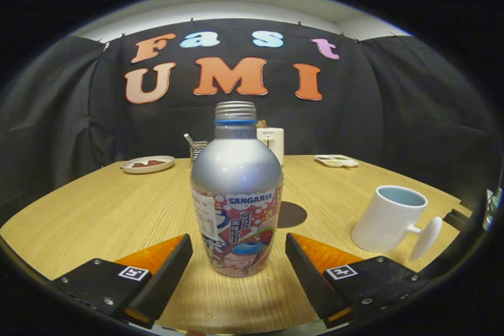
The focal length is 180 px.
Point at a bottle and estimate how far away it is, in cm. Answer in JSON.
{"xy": [237, 174], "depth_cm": 10.3}
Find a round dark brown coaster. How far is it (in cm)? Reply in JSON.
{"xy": [292, 214], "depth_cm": 24.3}
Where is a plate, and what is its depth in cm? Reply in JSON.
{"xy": [169, 164], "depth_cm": 56.1}
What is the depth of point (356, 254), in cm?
14.2
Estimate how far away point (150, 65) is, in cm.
63.3
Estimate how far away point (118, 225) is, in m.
0.226
